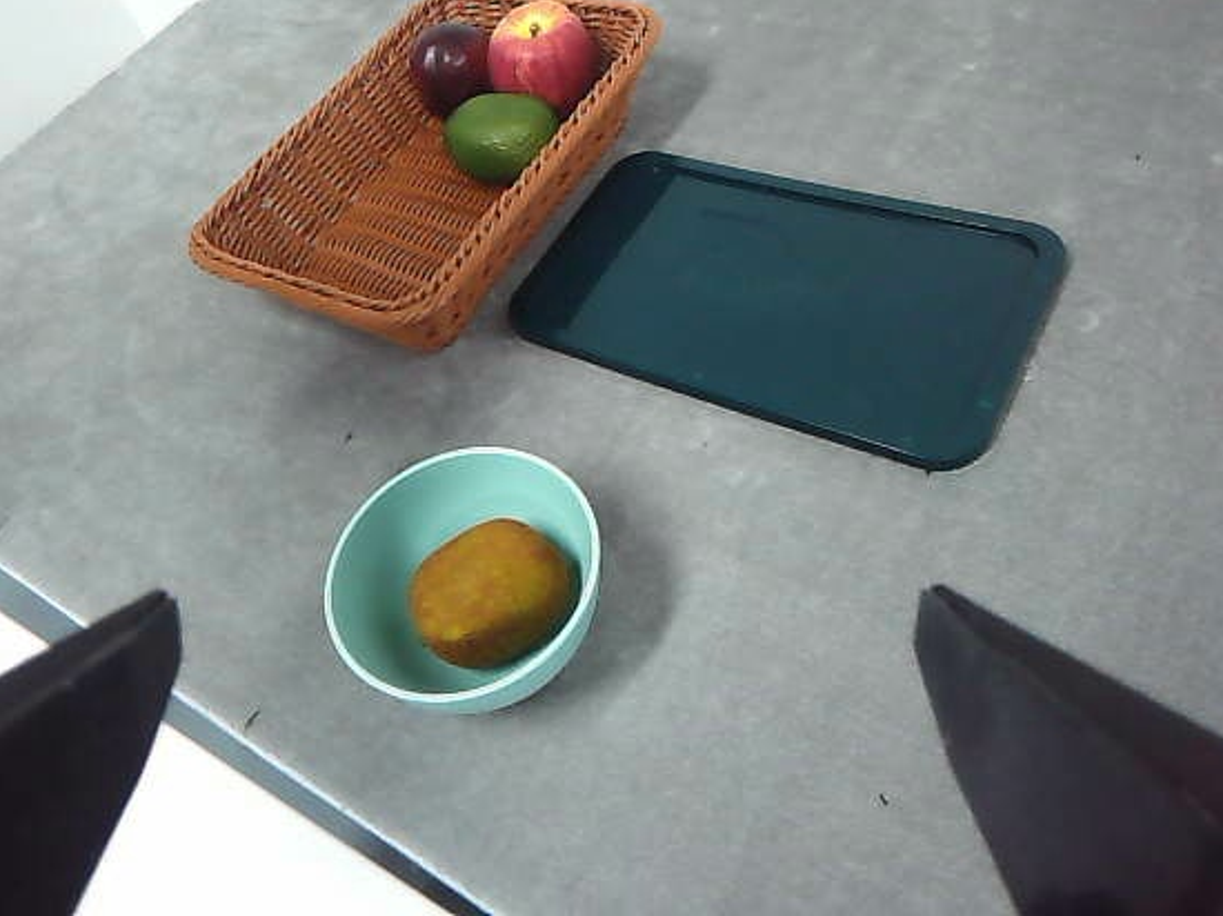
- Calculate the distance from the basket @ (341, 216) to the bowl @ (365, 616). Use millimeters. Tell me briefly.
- Straight-line distance, the basket @ (341, 216) to the bowl @ (365, 616): 316mm.
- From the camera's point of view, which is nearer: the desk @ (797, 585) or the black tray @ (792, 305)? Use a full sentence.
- Checking the desk @ (797, 585) against the black tray @ (792, 305), the one with less depth is the desk.
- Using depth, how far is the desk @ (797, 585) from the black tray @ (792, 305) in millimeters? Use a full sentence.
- The black tray @ (792, 305) lies at a distance from the desk @ (797, 585) of about 163mm.
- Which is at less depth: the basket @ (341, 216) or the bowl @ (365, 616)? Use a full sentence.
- Of the bowl @ (365, 616) and the basket @ (341, 216), the one nearer the lens is the bowl.
